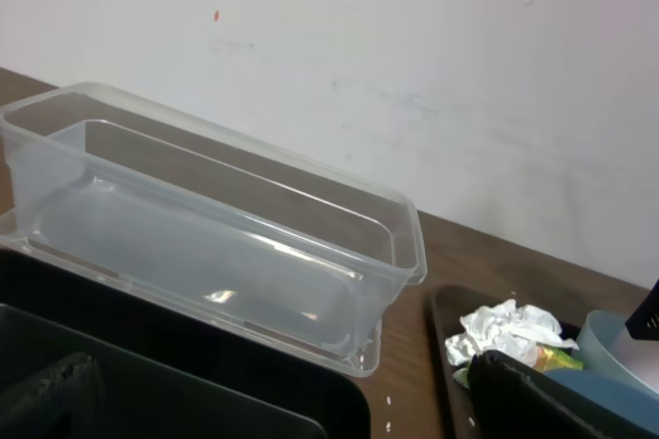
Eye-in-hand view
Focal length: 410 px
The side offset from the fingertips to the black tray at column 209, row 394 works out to 4.8 cm to the left.
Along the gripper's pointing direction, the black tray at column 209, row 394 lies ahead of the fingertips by 12.3 cm.
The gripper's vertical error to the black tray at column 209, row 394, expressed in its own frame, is 14.4 cm down.
